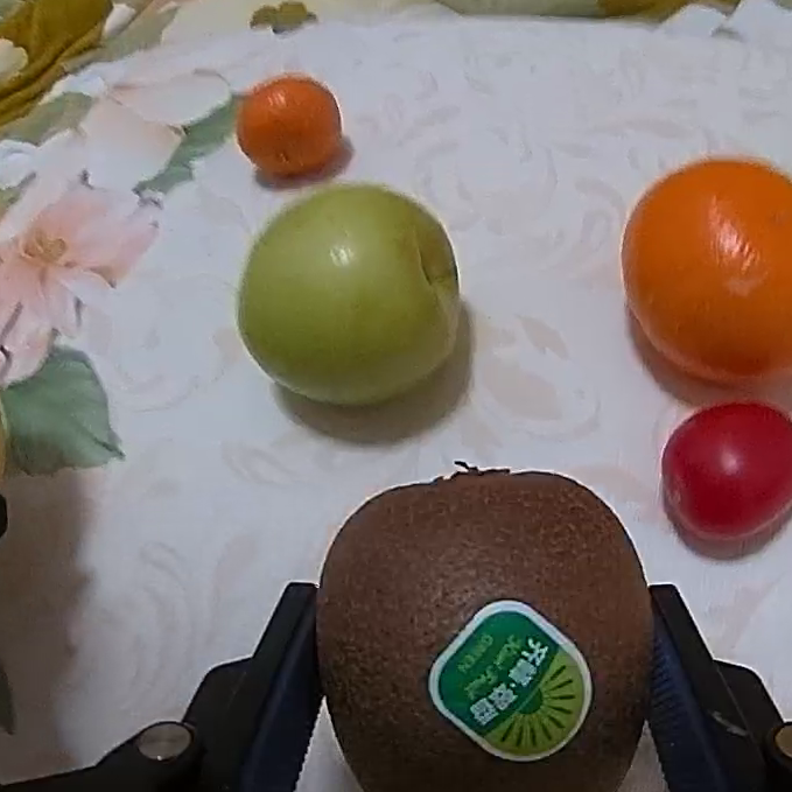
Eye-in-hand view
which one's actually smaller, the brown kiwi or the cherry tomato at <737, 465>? The cherry tomato
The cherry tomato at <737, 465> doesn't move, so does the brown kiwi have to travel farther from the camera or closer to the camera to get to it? Farther
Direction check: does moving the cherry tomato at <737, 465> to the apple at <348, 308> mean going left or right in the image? Left
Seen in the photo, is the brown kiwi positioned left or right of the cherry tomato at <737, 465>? Left
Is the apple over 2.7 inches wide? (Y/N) N
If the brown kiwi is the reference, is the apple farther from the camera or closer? Farther
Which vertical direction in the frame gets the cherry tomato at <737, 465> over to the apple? Up
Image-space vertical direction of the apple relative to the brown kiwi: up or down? Up
